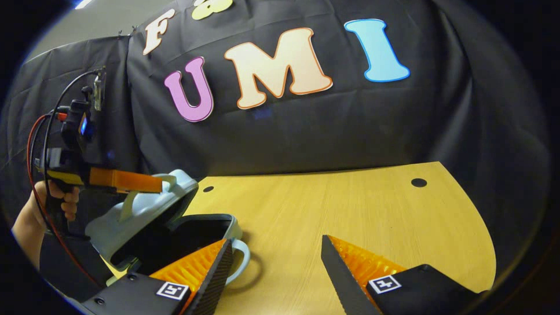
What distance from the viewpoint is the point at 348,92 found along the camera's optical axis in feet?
1.978

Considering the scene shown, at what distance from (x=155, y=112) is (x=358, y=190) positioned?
3.379 ft

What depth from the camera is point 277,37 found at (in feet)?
1.909

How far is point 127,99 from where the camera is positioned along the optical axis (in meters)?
0.765

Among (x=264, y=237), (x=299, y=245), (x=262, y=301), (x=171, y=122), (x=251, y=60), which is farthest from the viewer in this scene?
(x=171, y=122)

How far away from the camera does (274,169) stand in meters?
0.796

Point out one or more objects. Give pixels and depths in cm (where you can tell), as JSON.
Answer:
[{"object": "lid", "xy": [146, 222]}, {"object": "pale wooden bench", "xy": [354, 227], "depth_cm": 41.0}, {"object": "small pale blue suitcase", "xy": [215, 227], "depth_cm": 44.3}, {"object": "loop handle", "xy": [241, 255]}]

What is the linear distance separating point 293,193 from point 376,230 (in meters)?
0.327

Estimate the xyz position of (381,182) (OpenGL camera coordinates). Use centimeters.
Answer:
(35.0, -9.3, -56.3)

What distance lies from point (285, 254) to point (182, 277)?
0.357 meters

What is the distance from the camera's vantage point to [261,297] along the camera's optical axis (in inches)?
10.38

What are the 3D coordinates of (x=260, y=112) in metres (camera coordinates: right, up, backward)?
(-0.074, 0.200, -0.709)

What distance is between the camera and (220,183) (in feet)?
2.751

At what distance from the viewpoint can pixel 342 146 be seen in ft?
2.234

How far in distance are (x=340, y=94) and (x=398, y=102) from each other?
0.228 m

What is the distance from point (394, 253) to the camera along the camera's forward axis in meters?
0.289

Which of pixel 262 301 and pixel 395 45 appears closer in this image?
pixel 262 301

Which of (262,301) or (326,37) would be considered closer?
(262,301)
